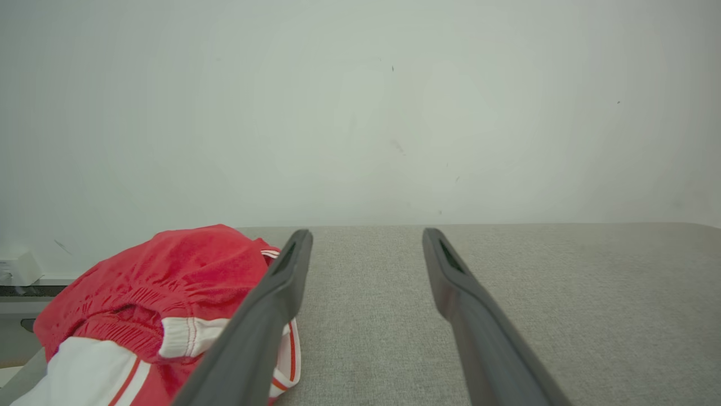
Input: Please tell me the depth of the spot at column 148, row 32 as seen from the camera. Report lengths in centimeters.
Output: The camera is 51.4 centimeters from the spot at column 148, row 32.
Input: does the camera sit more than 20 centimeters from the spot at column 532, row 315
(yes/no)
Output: yes
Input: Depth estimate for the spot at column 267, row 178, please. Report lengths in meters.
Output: Close to 0.644 meters.
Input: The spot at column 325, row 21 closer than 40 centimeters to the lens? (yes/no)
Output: no
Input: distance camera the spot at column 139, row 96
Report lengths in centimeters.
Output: Its depth is about 56.0 centimeters.
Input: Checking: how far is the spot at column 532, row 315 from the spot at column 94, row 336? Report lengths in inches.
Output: Looks like 13.8 inches.
